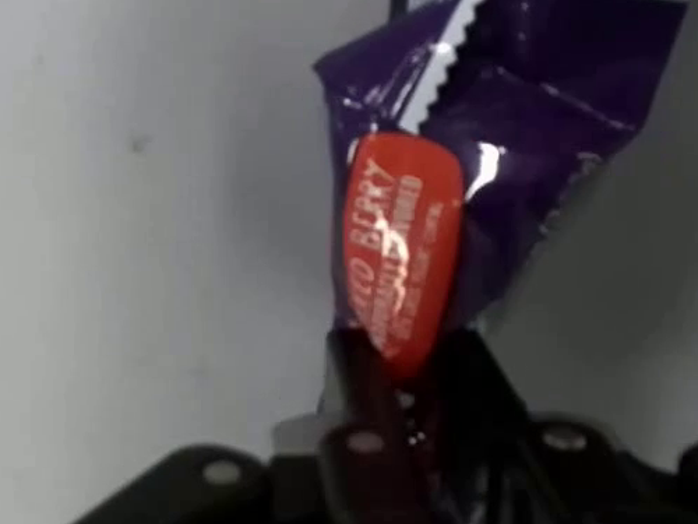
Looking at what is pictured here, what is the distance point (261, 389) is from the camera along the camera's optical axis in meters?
0.202

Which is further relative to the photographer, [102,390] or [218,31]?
[102,390]

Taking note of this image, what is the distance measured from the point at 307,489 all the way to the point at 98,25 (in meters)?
0.089

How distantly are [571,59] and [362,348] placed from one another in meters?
0.050

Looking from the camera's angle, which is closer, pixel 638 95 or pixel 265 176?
pixel 638 95

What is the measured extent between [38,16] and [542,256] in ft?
0.326

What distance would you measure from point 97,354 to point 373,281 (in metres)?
0.071

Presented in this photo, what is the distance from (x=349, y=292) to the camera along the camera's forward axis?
15.5 centimetres

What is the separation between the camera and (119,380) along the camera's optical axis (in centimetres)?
19.9

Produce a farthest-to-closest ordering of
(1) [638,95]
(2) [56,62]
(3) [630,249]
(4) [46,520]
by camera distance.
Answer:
(4) [46,520] → (3) [630,249] → (2) [56,62] → (1) [638,95]

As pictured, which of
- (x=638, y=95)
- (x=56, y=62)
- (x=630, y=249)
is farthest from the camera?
(x=630, y=249)

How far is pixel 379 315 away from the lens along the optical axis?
0.498ft

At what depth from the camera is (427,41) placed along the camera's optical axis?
14.1 cm

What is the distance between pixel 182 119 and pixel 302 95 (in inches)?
0.84

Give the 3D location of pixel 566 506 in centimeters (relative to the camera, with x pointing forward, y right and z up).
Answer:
(11.1, 2.3, -2.6)

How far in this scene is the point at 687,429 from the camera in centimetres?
21.3

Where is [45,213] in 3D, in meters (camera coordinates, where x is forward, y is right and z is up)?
(0.182, -0.056, 0.009)

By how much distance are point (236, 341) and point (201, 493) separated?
8.6 centimetres

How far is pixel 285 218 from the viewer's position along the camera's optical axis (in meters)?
0.186

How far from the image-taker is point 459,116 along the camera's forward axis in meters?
0.143

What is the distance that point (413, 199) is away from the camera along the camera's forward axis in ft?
0.473

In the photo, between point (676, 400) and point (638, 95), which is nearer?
point (638, 95)

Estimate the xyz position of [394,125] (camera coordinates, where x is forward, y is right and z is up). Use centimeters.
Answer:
(14.4, 0.6, 1.9)
